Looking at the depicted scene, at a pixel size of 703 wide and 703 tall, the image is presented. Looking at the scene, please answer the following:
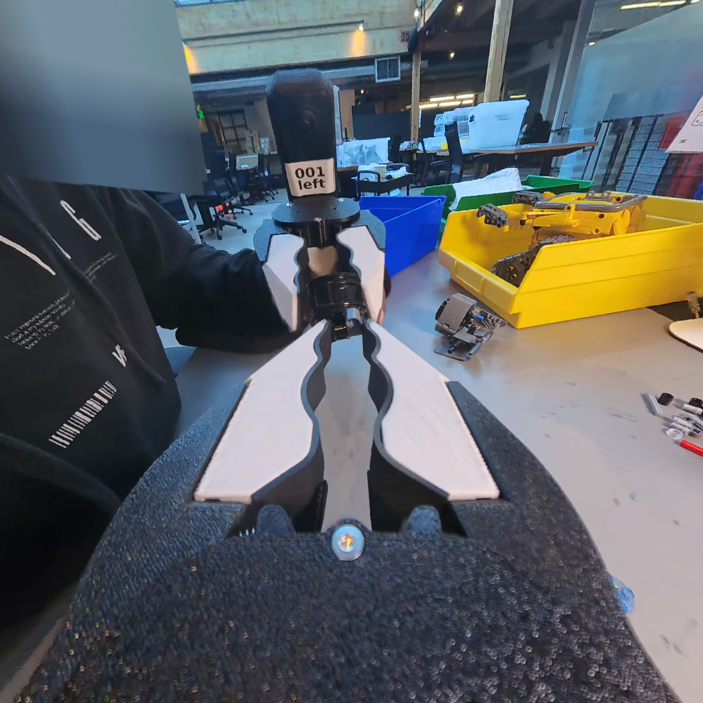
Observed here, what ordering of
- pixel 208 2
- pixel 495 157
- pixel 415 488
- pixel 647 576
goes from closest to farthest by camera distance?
pixel 415 488
pixel 647 576
pixel 495 157
pixel 208 2

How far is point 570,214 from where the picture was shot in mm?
352

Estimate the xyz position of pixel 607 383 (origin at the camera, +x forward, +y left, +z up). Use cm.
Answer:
(27.0, -23.4, -2.9)

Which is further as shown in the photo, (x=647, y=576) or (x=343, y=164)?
(x=343, y=164)

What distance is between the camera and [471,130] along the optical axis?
11.531 feet

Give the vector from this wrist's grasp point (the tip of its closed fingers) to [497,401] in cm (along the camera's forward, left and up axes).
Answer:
(11.0, -13.0, -5.9)

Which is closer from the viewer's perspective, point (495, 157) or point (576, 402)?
point (576, 402)

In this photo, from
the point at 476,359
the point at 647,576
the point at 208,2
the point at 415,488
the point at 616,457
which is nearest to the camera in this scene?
the point at 415,488

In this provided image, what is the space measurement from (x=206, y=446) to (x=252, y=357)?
0.30 metres

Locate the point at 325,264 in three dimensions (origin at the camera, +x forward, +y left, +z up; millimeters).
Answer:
(240, 21, 71)

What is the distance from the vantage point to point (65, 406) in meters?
0.18

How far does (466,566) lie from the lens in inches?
1.91

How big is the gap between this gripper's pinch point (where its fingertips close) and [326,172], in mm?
159

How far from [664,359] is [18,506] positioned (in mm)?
501

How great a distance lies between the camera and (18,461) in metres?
0.14

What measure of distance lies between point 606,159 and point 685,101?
984mm

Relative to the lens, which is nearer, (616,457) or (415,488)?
(415,488)

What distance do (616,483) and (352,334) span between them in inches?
8.07

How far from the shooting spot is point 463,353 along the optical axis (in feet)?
1.07

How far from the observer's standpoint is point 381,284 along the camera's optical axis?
0.18m

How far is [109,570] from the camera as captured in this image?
0.05 metres

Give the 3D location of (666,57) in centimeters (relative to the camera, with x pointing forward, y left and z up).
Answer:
(338.4, -361.0, 337.5)

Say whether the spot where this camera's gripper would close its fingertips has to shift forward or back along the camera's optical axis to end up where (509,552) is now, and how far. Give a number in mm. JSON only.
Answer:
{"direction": "back", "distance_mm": 99}

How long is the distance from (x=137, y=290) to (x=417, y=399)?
0.973 feet

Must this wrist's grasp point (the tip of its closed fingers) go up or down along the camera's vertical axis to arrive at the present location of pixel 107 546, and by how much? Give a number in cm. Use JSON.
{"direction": "down", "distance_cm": 5.0}

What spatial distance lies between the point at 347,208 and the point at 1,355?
230 mm

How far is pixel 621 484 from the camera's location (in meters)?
0.19
